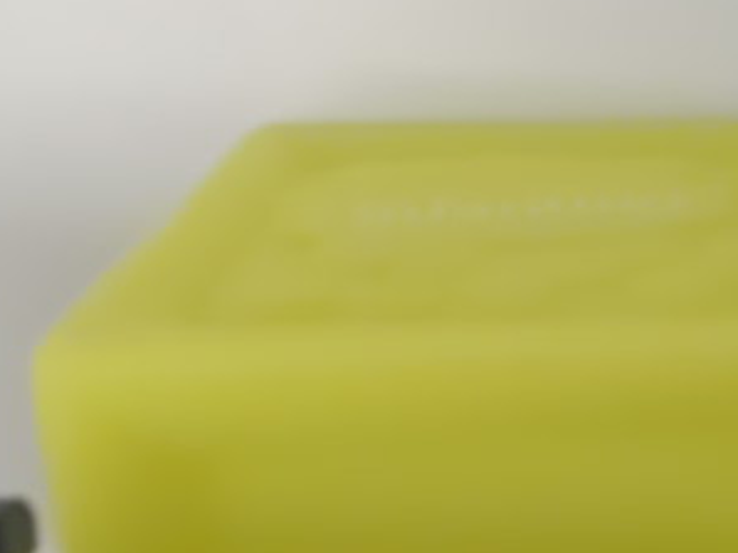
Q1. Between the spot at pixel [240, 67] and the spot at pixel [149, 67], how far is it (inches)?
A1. 0.4 inches

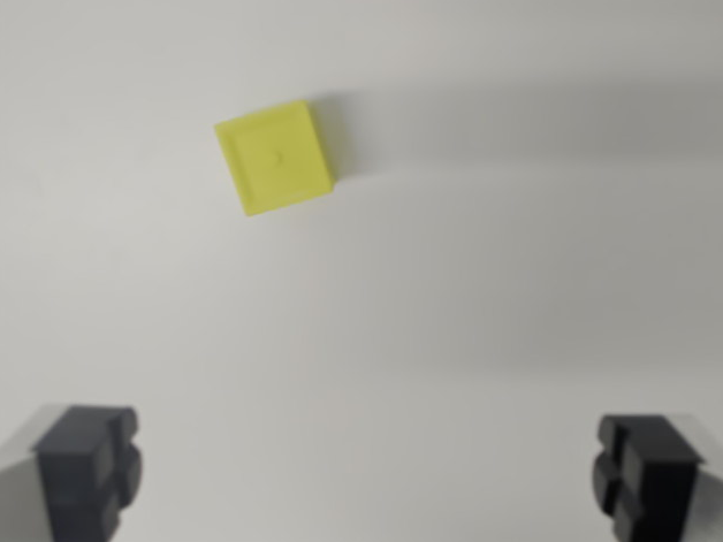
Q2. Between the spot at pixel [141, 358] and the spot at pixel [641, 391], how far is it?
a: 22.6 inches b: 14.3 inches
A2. b

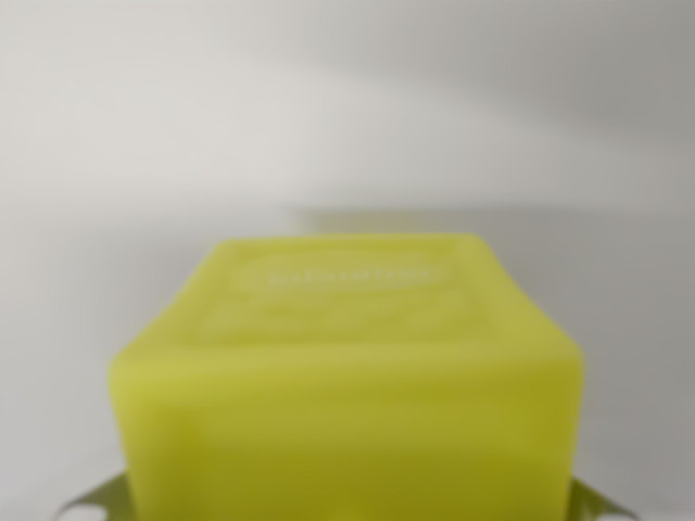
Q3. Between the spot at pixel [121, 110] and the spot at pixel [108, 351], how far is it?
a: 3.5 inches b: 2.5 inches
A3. b

